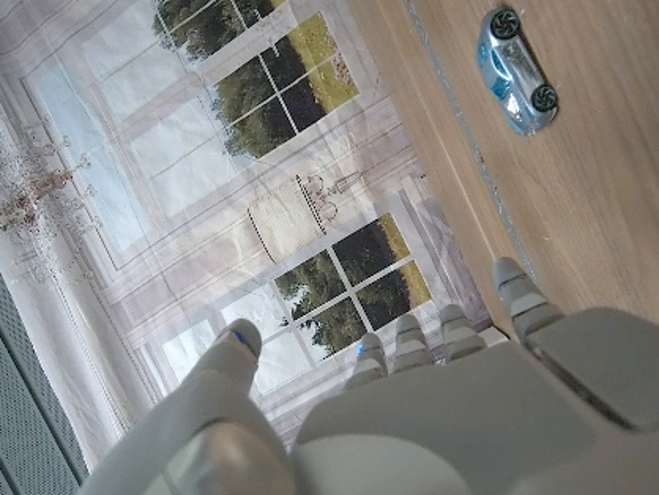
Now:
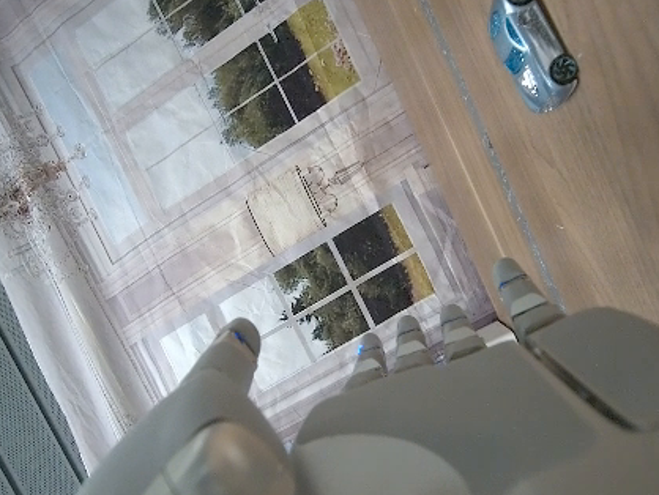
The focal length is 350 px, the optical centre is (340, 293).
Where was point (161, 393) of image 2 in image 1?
[163, 395]
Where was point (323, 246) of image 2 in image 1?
[323, 254]
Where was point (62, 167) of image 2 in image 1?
[68, 176]
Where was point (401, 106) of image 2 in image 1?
[398, 118]
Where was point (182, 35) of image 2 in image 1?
[185, 49]
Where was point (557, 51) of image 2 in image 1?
[538, 81]
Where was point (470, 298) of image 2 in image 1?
[466, 304]
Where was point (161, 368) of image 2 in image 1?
[164, 372]
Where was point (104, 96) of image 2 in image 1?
[110, 108]
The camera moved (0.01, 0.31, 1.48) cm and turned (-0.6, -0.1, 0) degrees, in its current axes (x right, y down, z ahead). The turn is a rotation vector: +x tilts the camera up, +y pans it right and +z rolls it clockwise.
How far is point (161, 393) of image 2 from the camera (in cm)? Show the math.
Match in image 1: (163, 395)
Lens distortion: small, but non-square pixels can throw off triangulation
Depth: about 63.9 cm
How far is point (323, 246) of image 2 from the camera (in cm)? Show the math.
Match in image 1: (323, 254)
Lens distortion: small
With the camera's turn undone = (323, 254) rotated by (0.6, 0.1, 0) degrees = (324, 250)
Parallax in y = 250 - 246 = 4 px, too small to triangulate
Depth: about 58.5 cm
